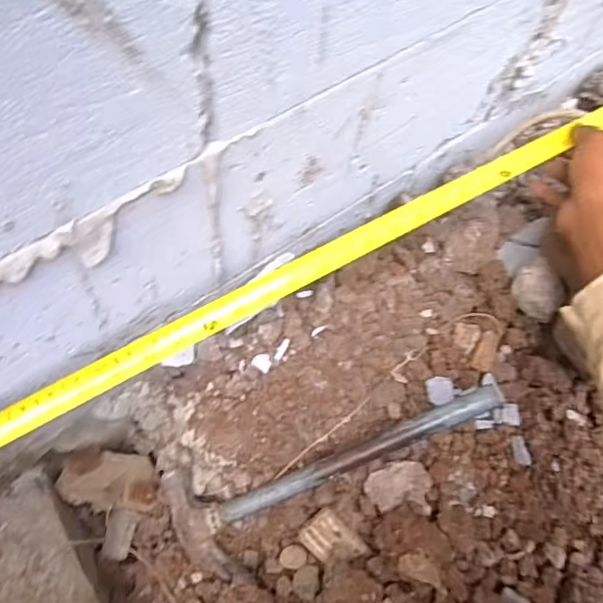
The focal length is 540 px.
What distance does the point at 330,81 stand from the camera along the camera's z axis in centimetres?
34.7

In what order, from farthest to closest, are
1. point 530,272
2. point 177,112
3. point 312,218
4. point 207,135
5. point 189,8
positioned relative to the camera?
point 530,272 > point 312,218 > point 207,135 > point 177,112 > point 189,8

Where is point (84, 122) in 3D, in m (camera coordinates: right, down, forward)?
(-0.100, -0.082, 0.236)

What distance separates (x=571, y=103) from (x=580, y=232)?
0.420m

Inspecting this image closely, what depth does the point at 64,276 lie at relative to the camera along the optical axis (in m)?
0.322

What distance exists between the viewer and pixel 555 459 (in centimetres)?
55.2

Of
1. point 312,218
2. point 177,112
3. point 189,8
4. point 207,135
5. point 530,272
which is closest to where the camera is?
point 189,8

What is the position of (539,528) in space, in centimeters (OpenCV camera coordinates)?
(21.6, 20.5, 53.9)

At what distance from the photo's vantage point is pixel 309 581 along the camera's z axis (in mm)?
525

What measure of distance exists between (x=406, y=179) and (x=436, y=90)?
0.496ft

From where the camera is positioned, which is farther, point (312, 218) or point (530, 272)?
point (530, 272)

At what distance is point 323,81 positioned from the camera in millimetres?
340

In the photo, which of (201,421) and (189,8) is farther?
(201,421)

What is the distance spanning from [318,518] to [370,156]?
1.107 ft

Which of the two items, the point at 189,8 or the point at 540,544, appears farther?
the point at 540,544

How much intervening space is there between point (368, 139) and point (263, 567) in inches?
16.02

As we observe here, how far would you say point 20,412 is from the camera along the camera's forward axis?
0.370m

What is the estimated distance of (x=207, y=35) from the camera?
0.800 feet

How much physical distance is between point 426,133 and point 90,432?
486 mm

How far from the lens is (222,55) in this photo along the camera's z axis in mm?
260

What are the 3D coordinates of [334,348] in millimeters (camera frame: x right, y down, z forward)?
(31, 45, 549)

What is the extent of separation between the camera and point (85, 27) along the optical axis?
196 millimetres

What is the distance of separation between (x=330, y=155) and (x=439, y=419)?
0.237 m
